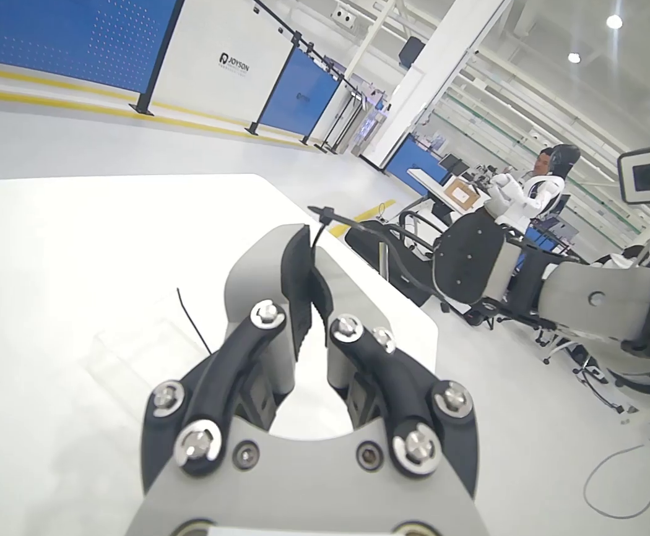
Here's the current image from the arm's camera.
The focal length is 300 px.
The z-distance from the camera to the spot at pixel (284, 169) is 3.14 m.
Straight-line distance, the spot at pixel (592, 130) to the spot at pixel (16, 398): 6.56 m.
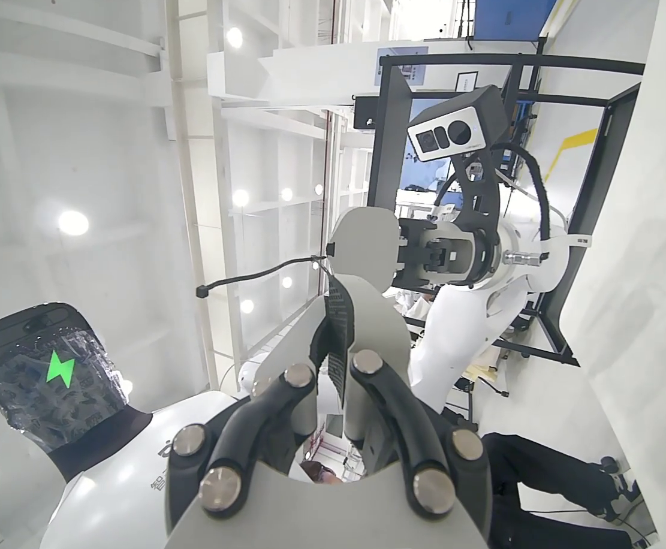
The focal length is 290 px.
The z-distance from the camera to the spot at pixel (205, 193) is 3.19 m.
Straight-line distance, the spot at pixel (502, 459) to the spot at pixel (258, 407): 1.03 m.
